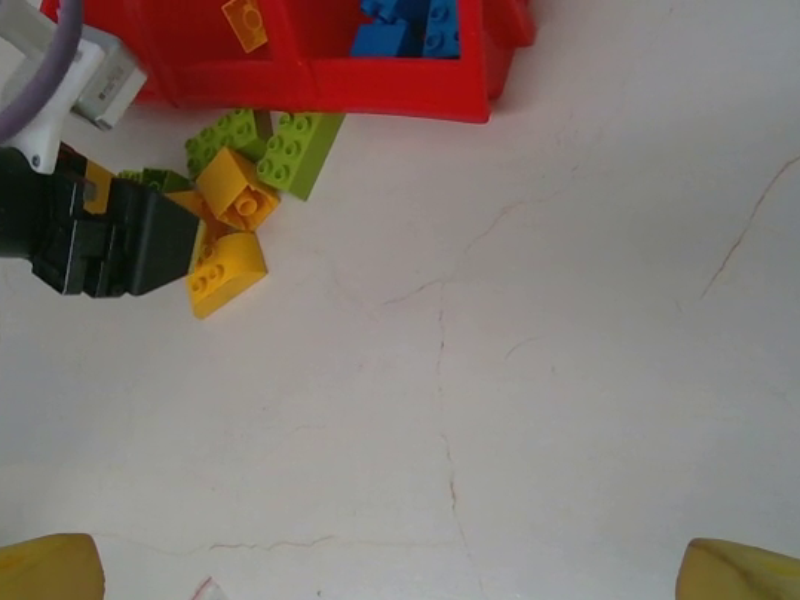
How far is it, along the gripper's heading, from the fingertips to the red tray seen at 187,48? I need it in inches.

14.5

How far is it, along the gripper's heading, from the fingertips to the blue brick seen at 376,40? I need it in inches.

11.4

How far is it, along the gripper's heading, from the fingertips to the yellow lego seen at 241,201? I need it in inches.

12.0

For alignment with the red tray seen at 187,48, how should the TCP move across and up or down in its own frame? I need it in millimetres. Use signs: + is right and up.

-135, 83

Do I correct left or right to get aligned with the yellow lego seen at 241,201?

left

